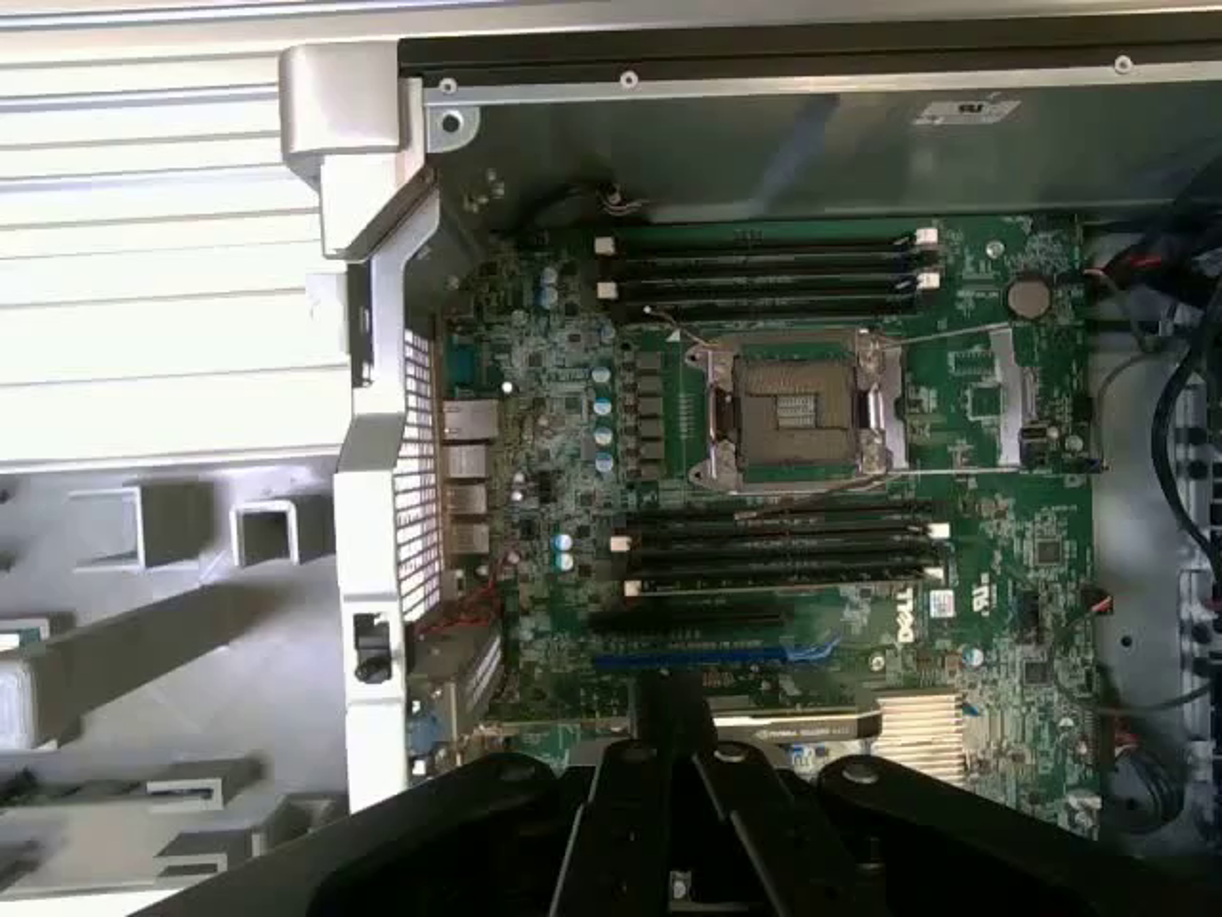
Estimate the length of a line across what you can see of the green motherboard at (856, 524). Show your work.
True size: about 29.4 cm
Endpoints: (485, 524), (1091, 524)
Size in the image = 1091 - 485 = 606 px
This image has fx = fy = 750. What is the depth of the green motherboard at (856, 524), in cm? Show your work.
Depth = focal length * true size / size in the image = 750 * 29.4 / 606 = 36.4 cm
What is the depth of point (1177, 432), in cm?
38.2
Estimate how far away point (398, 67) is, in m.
0.206
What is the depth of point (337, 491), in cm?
20.7
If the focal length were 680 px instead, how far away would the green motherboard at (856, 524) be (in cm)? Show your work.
Depth = focal length * true size / size in the image = 680 * 29.4 / 606 = 33.0 cm
